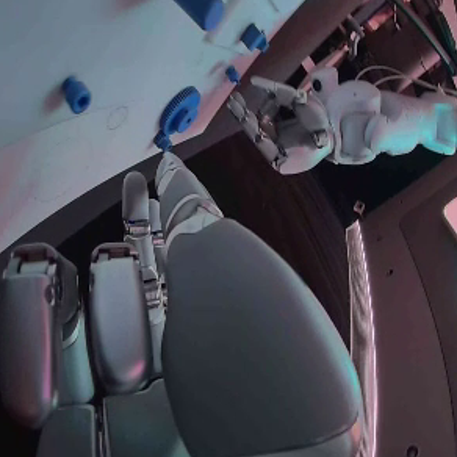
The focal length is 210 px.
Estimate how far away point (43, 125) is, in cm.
9.8
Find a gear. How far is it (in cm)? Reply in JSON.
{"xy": [177, 110], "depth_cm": 22.6}
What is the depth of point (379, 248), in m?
2.020
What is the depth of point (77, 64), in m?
0.090
